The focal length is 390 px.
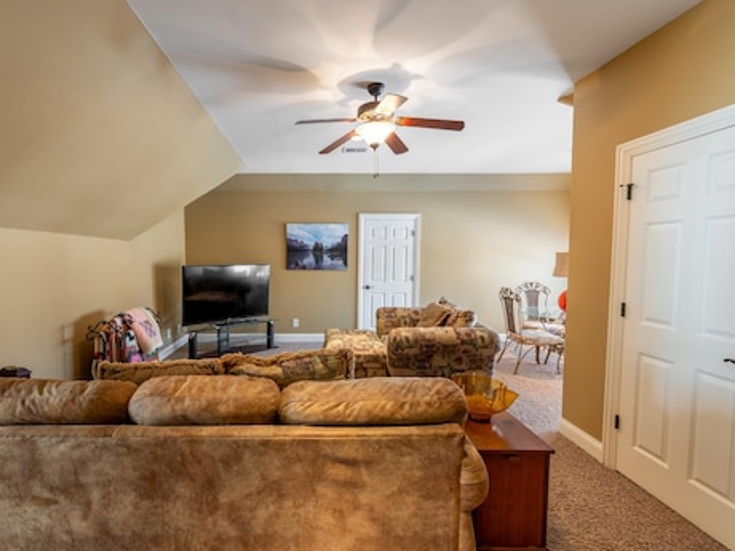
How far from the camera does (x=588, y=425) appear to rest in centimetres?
306

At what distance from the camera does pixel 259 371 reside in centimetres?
181

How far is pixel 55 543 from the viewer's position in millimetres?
1221

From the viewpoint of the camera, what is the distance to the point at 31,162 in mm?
2129

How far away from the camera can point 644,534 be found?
222 cm

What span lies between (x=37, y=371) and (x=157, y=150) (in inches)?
81.1

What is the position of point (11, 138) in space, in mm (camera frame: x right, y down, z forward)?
(-1957, -756, 1879)

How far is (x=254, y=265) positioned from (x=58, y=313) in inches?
111

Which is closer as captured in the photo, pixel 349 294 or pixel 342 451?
pixel 342 451

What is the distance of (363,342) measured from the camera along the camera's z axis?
410 cm

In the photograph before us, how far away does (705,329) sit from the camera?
2.30 meters

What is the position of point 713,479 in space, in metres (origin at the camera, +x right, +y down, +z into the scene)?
(1.72, 1.04, 2.25)

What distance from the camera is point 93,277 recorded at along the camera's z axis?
11.8 ft

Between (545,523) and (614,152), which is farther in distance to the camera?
(614,152)

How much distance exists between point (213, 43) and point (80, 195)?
165 cm

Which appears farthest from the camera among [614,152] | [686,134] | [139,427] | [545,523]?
[614,152]

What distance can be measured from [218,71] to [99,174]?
124cm

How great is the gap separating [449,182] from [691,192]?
4.25 m

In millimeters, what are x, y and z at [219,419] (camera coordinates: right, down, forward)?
(-540, 517, 1331)

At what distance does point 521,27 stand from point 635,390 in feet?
7.47

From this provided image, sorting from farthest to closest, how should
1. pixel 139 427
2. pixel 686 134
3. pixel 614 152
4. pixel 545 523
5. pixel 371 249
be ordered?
1. pixel 371 249
2. pixel 614 152
3. pixel 686 134
4. pixel 545 523
5. pixel 139 427

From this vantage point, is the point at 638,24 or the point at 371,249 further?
the point at 371,249

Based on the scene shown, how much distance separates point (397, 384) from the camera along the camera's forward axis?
59.9 inches
